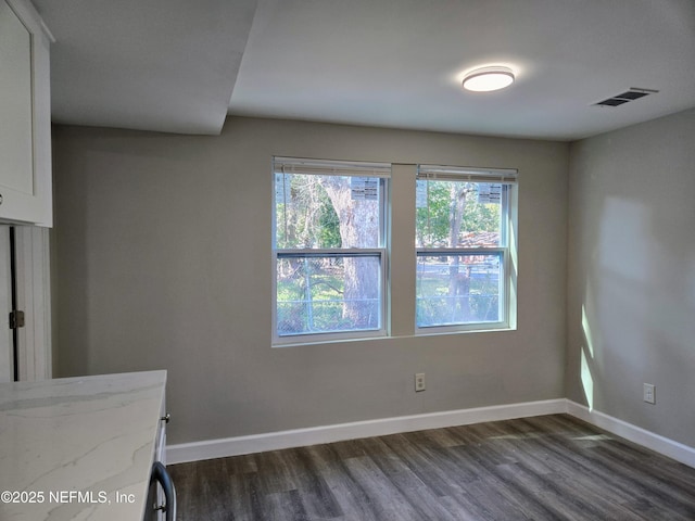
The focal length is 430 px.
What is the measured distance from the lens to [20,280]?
214 cm

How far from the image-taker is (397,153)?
3.21 meters

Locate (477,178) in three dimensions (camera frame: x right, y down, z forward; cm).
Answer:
(105, -66, 345)

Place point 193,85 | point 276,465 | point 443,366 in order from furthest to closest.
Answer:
1. point 443,366
2. point 276,465
3. point 193,85

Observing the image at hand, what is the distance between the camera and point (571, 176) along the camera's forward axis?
11.9 feet

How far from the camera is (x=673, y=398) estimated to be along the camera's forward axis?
2838 mm

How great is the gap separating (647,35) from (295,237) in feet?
7.26

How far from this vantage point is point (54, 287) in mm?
2531

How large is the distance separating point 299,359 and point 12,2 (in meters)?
2.39

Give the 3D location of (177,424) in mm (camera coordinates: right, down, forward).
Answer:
(-1106, 1071, 2773)

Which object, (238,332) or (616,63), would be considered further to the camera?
(238,332)

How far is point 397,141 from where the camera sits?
3.20m

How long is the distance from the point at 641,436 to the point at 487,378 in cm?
110

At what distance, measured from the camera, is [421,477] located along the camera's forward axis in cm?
262

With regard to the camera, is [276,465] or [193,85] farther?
[276,465]

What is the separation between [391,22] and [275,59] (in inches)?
23.9

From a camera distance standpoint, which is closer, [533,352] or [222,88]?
[222,88]

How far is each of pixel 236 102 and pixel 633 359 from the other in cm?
326

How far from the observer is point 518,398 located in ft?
11.7

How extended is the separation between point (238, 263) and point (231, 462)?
1.31 m

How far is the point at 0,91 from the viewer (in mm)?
1119

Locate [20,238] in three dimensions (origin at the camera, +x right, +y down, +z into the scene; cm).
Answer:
(-163, -11, 213)

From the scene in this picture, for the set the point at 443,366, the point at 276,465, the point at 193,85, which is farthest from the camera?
the point at 443,366
